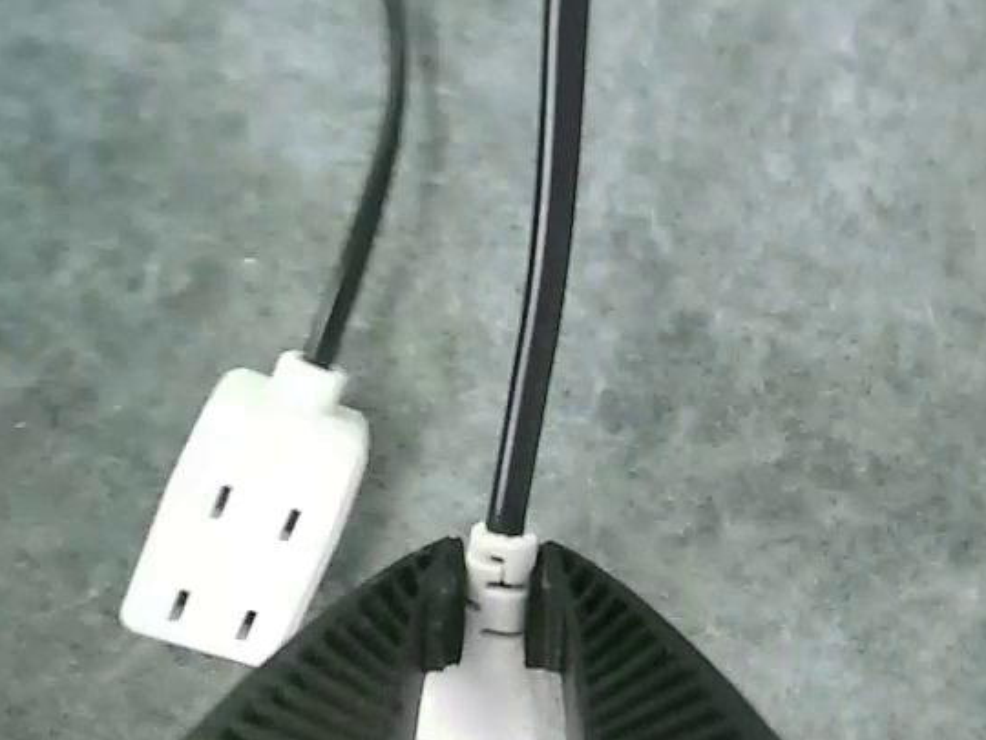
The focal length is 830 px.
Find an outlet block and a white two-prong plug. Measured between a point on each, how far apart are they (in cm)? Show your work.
Outlet block: pixel (245, 519), depth ≈ 15.1 cm
White two-prong plug: pixel (488, 709), depth ≈ 14.0 cm
Offset in the image plane ≈ 5.4 cm
Depth offset = 15.1 − 14.0 = 1.1 cm
Total distance = √(offset in the image plane² + depth offset²) = √(5.4² + 1.1²) = 5.5 cm
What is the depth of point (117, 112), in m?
0.169
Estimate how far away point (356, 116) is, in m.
0.168
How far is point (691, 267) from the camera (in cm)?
17.2
